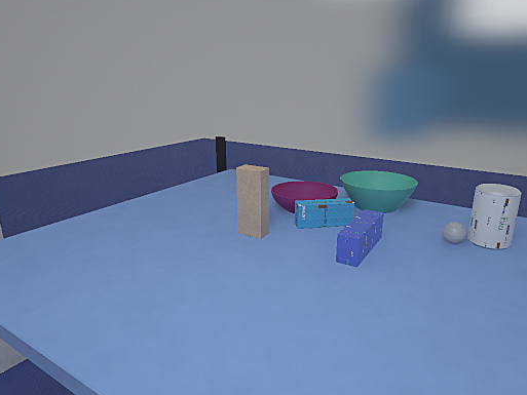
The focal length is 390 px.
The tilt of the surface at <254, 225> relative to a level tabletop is 90°.
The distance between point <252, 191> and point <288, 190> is 0.26 m.
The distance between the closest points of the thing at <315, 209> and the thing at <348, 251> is 0.05 m.
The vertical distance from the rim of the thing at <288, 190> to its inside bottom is 0.04 m.
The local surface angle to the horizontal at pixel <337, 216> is 90°.
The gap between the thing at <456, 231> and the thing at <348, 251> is 0.11 m.
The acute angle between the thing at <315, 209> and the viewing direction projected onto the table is 82°.
